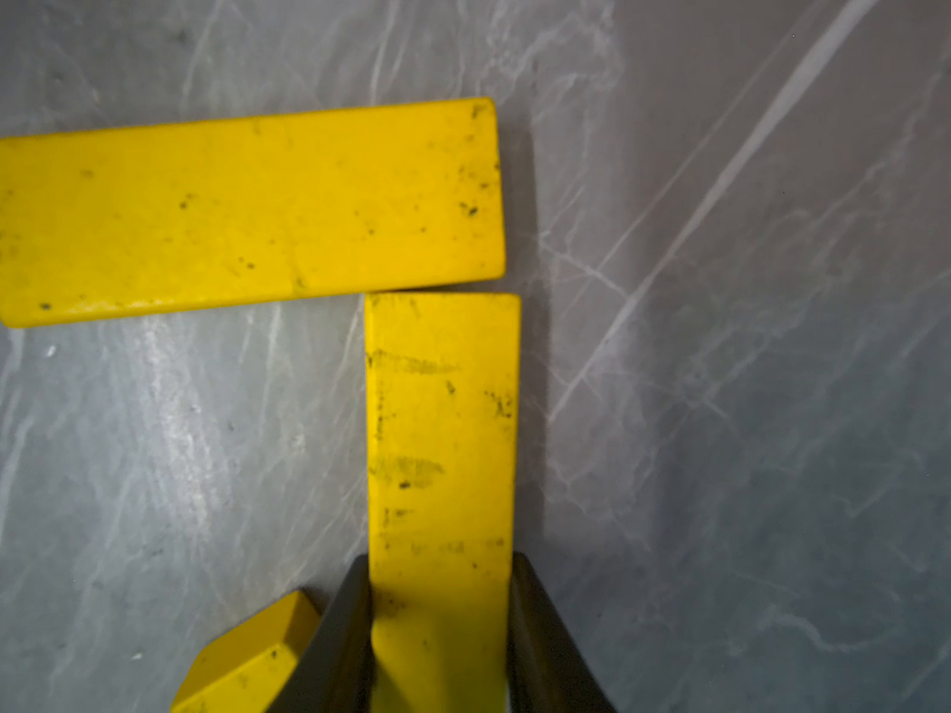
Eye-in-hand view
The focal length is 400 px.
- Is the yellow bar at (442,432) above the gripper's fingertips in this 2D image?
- yes
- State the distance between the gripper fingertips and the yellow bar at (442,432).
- 3.9 centimetres
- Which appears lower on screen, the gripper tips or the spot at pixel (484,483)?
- the gripper tips
